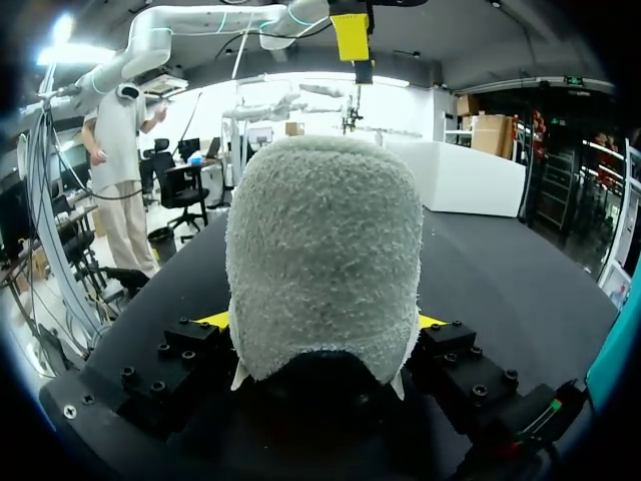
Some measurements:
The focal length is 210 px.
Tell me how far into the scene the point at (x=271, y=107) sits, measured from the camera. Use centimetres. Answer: It's about 151.2cm away.
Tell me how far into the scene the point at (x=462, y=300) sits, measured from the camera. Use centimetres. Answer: It's about 15.6cm away.
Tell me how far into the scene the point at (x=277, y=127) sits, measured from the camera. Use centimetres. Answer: It's about 387.8cm away.
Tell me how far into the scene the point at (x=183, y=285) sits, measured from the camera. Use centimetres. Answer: It's about 17.2cm away.
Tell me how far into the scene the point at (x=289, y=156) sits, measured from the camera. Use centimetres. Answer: It's about 5.5cm away.
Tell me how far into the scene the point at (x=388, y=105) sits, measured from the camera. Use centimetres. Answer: It's about 374.6cm away.
